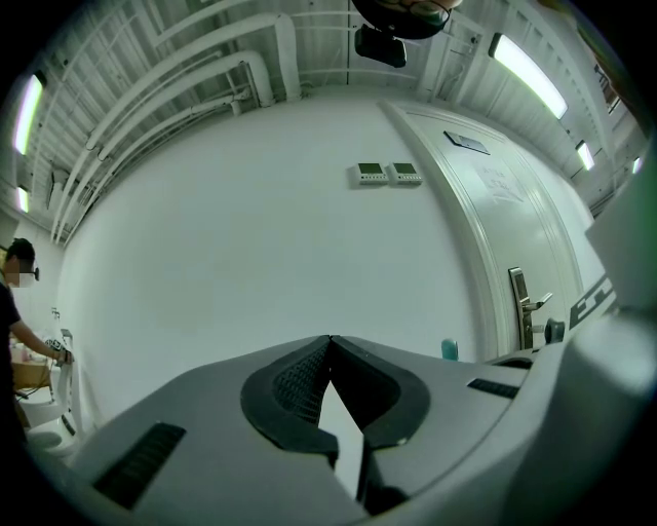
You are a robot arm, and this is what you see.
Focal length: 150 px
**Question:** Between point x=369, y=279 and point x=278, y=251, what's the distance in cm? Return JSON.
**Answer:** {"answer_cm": 21}

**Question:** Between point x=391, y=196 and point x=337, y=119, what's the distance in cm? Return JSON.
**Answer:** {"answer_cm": 50}

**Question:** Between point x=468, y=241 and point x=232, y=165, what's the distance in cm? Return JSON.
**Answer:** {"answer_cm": 81}

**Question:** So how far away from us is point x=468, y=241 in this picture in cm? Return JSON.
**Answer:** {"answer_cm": 34}

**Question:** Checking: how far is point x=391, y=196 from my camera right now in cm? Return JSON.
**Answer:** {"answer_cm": 39}

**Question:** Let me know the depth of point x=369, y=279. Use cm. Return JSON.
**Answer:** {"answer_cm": 32}

